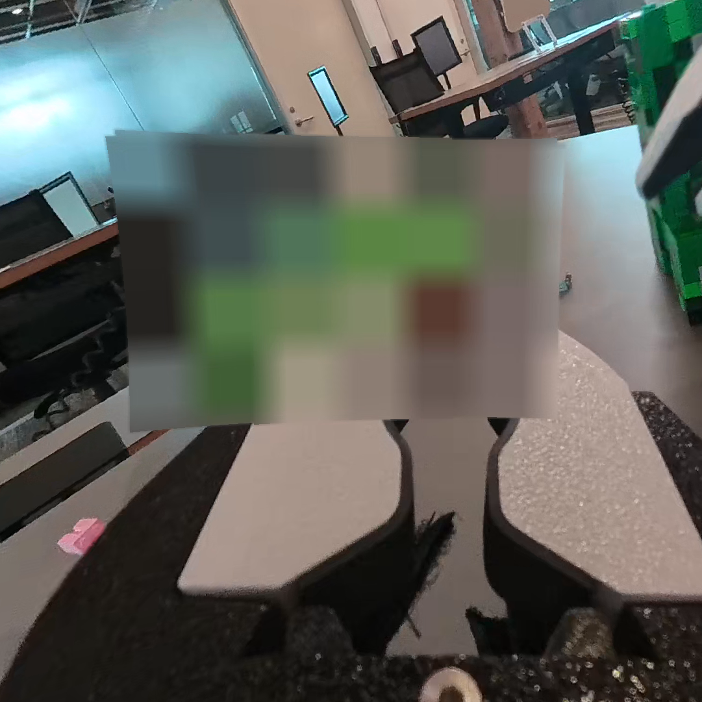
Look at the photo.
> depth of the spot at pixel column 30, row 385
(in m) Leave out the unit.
1.970
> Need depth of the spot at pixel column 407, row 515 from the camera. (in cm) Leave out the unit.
7.3
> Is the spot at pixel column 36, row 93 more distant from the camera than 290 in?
No
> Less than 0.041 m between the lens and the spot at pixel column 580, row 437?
No
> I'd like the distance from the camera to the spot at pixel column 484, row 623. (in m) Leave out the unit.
0.169
